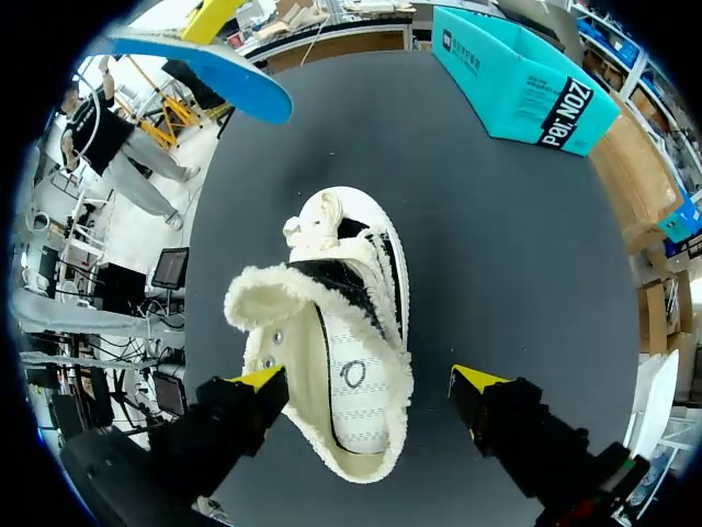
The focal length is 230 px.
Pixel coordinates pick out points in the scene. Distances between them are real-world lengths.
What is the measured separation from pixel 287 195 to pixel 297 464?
1.056ft

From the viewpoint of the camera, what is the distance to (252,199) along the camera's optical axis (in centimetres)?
26.9

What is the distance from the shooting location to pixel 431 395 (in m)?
0.195

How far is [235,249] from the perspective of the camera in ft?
0.837

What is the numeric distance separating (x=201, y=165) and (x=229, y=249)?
1987 mm

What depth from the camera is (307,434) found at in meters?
0.143

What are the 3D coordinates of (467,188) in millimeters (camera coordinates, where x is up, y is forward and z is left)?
(107, 237, -120)

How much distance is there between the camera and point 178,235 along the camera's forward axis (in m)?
1.275

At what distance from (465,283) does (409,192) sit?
0.383 ft

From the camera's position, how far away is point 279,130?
29.7 centimetres

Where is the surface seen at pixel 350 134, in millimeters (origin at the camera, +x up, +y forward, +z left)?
(200, 274, 21)

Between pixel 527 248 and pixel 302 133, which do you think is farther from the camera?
pixel 302 133

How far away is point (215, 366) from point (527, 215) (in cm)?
42.2

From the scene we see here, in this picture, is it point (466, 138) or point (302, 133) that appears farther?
point (302, 133)

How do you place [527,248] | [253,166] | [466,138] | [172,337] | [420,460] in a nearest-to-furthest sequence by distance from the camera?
[420,460]
[527,248]
[466,138]
[253,166]
[172,337]

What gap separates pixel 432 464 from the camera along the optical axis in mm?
177

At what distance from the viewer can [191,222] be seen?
127.5cm

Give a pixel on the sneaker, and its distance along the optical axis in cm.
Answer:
[340,352], 19.2 cm

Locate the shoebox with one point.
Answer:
(520, 77)
